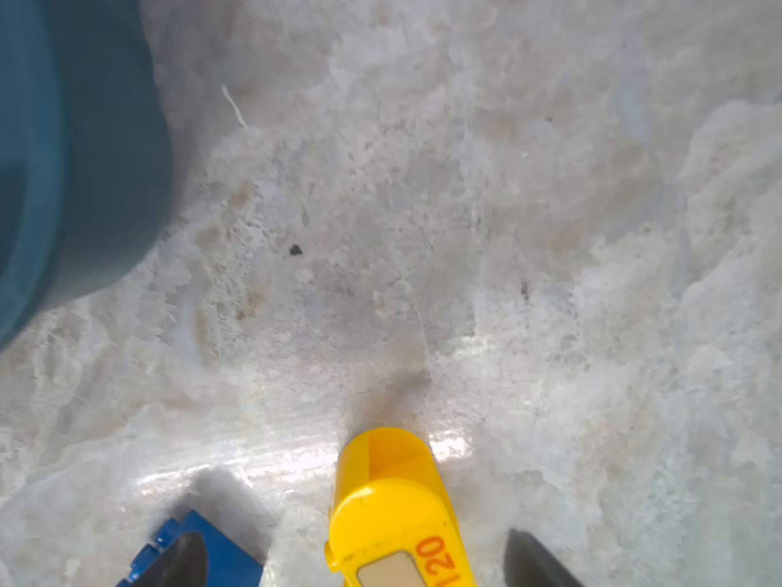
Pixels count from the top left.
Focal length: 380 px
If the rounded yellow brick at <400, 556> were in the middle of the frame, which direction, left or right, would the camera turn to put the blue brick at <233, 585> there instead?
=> Left.
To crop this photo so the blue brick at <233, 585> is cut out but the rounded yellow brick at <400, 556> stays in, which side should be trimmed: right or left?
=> Left.
